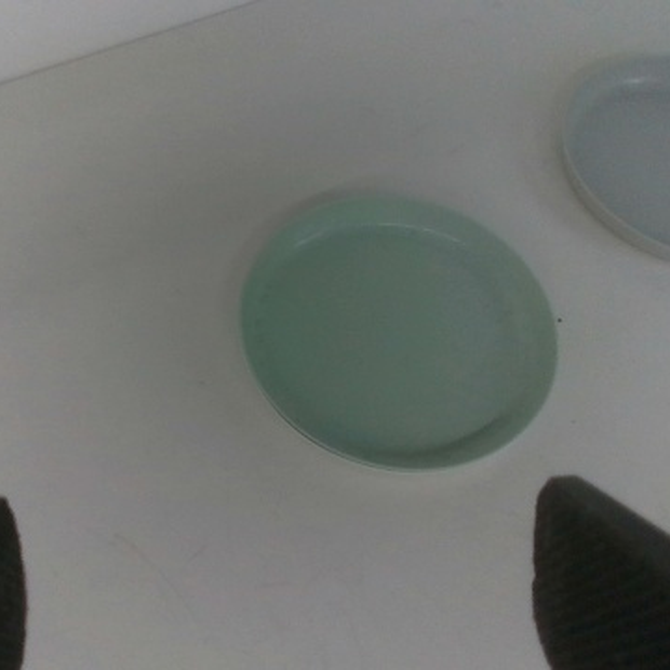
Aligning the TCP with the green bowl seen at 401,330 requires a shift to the right.
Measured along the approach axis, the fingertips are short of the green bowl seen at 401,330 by 38.5 cm.
